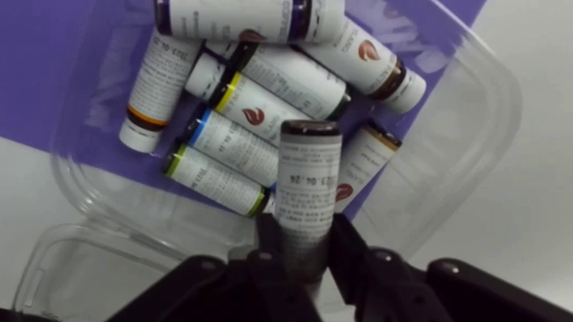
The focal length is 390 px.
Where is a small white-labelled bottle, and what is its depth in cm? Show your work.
Location: (233, 94)
Edges: (234, 121), (257, 84)
Span in the image = sqrt((257 - 234)**2 + (121 - 84)**2) = 44 px
Actual span ~ 2.2 cm
Distance = focal length * actual span / span in the image = 390 * 2.2 / 44 = 19.5 cm
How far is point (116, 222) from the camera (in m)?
0.262
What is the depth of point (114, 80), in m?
0.216
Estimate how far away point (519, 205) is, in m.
0.257
